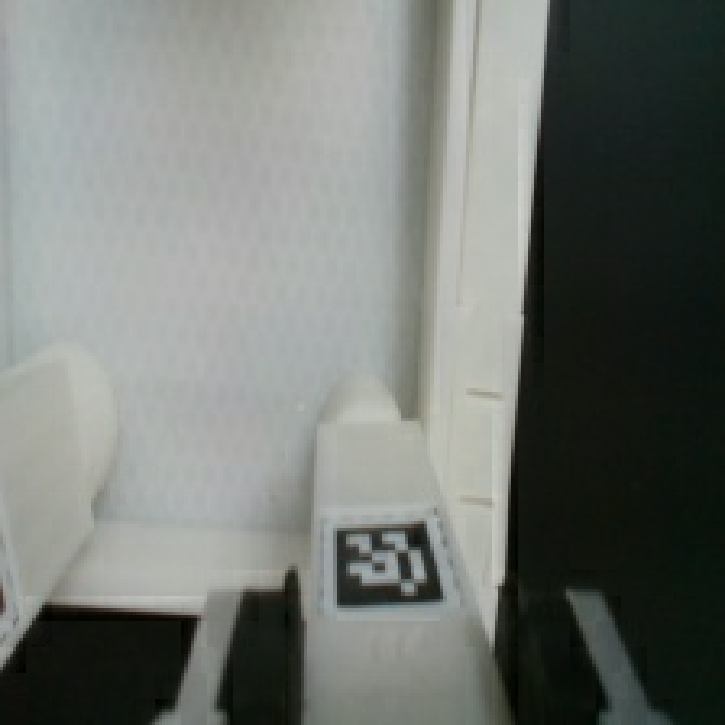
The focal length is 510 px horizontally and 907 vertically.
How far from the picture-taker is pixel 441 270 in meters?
0.16

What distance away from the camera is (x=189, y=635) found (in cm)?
19.1

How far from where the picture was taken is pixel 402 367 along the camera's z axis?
18.5 centimetres

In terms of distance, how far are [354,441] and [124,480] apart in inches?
3.95

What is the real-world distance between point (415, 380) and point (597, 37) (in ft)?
0.31

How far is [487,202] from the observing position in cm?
15.7

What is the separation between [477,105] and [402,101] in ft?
0.10

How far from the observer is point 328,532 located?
100mm

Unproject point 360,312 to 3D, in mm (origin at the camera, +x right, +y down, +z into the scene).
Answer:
(-2, -9, 182)

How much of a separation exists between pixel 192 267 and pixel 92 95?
4.3 cm

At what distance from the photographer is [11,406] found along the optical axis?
0.12 metres

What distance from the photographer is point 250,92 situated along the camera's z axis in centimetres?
17.1

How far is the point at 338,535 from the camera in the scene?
99 mm

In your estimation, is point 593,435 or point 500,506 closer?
point 500,506

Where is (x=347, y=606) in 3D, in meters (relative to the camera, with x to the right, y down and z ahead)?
(-0.003, 0.023, 0.085)

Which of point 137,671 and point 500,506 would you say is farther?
point 137,671

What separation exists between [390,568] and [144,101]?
12.9 centimetres

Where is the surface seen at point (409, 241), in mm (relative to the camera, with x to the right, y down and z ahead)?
(15, -23, 181)

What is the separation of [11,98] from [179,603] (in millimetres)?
107

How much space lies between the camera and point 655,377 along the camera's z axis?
198mm

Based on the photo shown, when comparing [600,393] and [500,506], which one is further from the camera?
[600,393]
